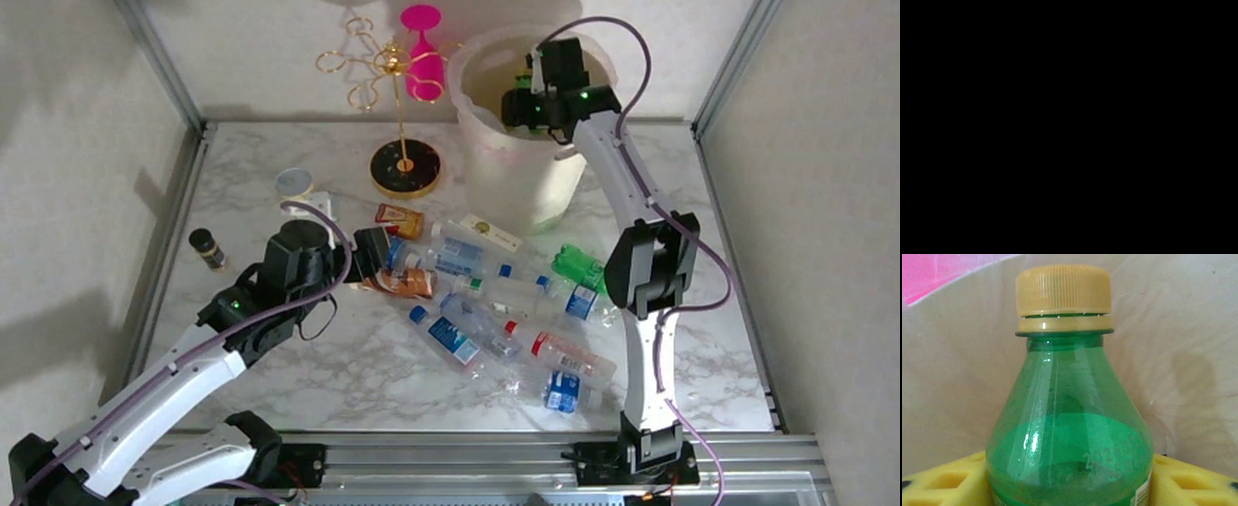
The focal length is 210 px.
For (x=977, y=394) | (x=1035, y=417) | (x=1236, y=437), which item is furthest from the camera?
(x=977, y=394)

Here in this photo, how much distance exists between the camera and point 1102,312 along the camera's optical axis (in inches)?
2.69

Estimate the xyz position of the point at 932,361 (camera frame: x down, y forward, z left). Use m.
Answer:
(-0.012, 0.118, 0.079)

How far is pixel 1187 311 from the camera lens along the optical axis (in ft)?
0.354

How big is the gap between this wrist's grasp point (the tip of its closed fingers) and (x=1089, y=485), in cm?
3.5

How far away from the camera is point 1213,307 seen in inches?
3.84

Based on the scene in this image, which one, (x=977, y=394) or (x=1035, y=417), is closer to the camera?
(x=1035, y=417)

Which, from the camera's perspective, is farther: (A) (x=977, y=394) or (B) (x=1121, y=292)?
(A) (x=977, y=394)

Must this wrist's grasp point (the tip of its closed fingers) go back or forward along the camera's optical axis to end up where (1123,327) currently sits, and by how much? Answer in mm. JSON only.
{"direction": "forward", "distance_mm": 47}

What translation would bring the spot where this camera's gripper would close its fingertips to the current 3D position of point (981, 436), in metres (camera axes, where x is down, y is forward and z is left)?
(0.015, 0.102, 0.085)

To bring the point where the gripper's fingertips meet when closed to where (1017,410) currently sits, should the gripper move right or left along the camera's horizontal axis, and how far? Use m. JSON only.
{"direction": "left", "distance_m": 0.018}

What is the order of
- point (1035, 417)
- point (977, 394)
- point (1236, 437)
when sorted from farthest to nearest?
point (977, 394) > point (1236, 437) > point (1035, 417)

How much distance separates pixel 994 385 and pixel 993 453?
0.113m

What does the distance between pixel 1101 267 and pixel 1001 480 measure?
103mm

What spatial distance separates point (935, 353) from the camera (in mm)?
116

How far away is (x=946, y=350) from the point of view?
4.71 inches

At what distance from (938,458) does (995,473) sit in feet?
0.409

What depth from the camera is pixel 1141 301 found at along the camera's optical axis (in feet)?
0.379

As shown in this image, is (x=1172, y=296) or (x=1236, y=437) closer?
(x=1172, y=296)

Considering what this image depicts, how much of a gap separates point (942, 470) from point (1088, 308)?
0.242 feet

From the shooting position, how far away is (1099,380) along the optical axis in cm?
6.9

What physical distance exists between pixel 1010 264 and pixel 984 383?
94 millimetres

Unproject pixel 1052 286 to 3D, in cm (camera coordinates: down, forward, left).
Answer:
(-2.9, 6.2, 0.5)

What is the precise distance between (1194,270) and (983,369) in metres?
0.138

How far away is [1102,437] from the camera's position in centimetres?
6.2

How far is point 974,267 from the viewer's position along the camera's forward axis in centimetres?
9.5

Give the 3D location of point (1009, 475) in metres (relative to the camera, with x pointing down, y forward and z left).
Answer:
(0.028, 0.061, 0.018)
